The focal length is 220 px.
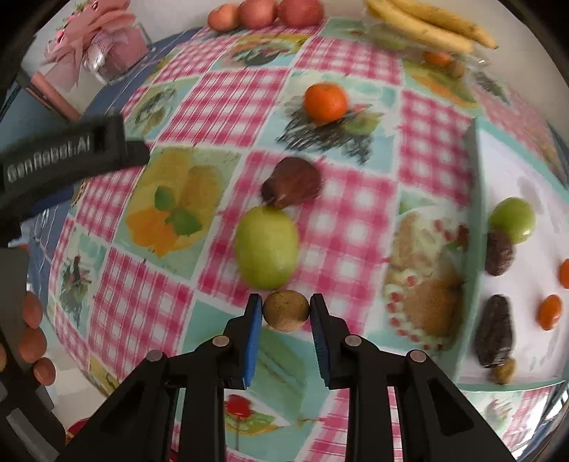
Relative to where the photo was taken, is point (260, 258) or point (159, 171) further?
point (159, 171)

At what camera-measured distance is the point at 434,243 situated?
0.440ft

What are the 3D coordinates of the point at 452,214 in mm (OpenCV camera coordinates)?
(135, -24, 135)

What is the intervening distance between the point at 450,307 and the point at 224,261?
0.568 feet

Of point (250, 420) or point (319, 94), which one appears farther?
point (319, 94)

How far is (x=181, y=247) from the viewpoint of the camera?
6.41 inches

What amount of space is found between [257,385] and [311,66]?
31.0cm

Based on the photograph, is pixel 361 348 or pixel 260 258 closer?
pixel 361 348

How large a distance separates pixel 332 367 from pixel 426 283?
4.22 inches

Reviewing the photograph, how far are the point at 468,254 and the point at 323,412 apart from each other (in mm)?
157

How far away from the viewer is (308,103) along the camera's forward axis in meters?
0.152

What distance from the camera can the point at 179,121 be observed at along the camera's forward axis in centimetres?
20.0

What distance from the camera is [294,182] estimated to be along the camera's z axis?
11.8 cm

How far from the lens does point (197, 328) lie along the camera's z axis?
145 millimetres

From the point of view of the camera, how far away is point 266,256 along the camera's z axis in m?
0.116

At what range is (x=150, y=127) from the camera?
0.208 metres

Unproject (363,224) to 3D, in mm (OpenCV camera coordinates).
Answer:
(56, -14, 146)

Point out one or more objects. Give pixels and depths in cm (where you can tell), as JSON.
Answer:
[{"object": "tablecloth", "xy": [227, 95], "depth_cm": 19.6}, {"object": "white tray", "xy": [473, 199]}, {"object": "dark brown fruit", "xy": [292, 182], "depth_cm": 11.7}, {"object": "mandarin", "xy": [325, 100], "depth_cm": 14.4}, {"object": "small brown round fruit", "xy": [287, 310], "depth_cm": 11.1}, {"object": "green pear-like fruit", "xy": [267, 248], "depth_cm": 11.6}]
